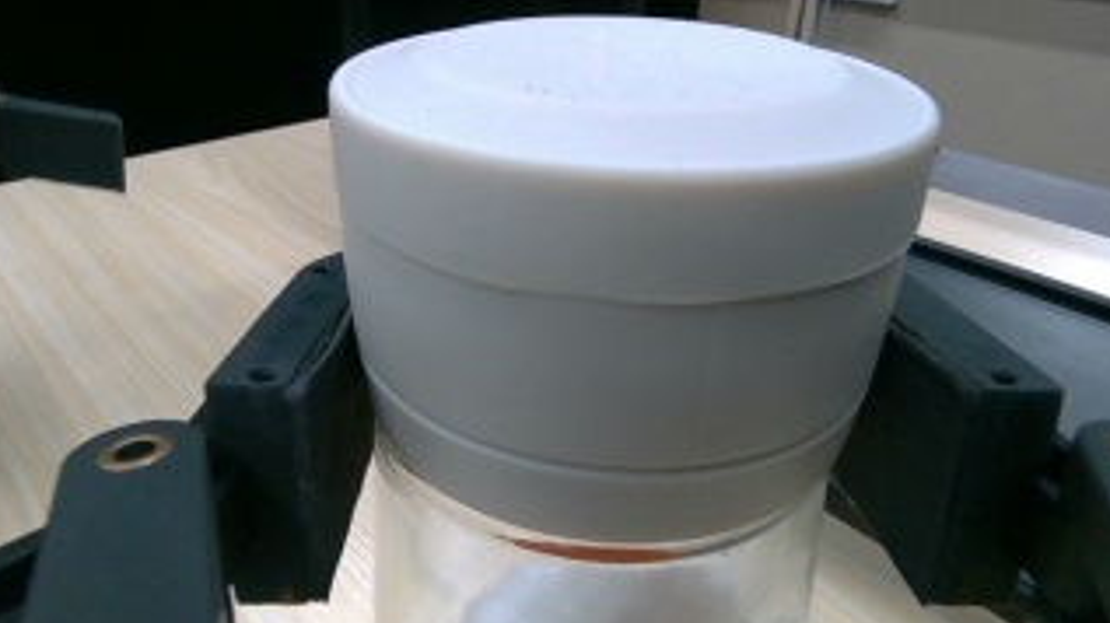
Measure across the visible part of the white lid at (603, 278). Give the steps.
Real span ≈ 4.7 cm
Edge pixels: (351, 278), (898, 278)
Span in the image = 898 − 351 = 547 px
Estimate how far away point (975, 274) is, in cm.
40.8
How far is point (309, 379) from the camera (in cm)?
7.1
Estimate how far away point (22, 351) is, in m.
0.332
